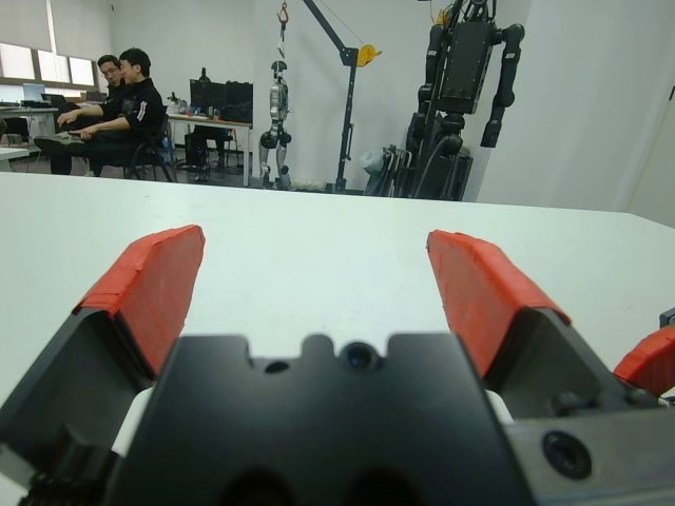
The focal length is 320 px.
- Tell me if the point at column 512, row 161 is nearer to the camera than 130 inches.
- Yes.
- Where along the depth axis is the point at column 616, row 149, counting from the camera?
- It's 2126 millimetres away.
